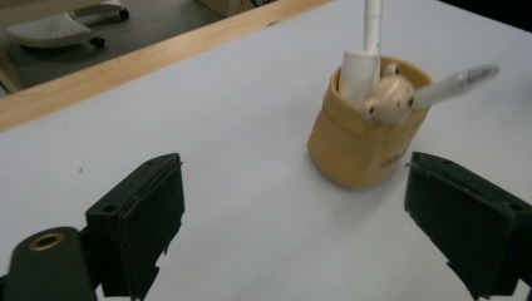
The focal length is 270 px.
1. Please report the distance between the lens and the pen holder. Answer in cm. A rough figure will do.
Approx. 19cm.
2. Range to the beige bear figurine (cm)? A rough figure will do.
Approx. 15cm.
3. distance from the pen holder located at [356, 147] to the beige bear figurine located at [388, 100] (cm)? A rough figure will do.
Approx. 5cm.
